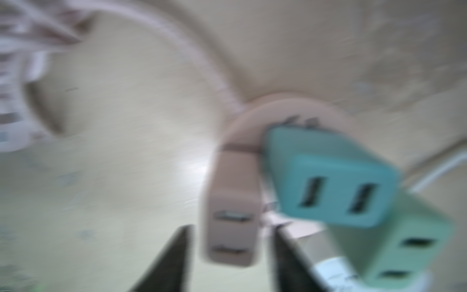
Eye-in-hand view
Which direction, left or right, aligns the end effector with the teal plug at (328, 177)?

Right.

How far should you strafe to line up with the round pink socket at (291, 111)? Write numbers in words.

Right by four centimetres.

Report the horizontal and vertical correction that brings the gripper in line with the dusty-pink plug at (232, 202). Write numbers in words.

Right by zero centimetres, up by four centimetres.

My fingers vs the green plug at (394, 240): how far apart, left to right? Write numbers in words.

Right by six centimetres.

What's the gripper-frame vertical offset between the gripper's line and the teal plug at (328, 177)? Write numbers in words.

Up by five centimetres.

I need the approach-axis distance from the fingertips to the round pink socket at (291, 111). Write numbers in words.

Three centimetres.

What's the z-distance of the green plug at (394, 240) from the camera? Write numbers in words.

Six centimetres.

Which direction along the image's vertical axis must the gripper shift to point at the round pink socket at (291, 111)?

Up.

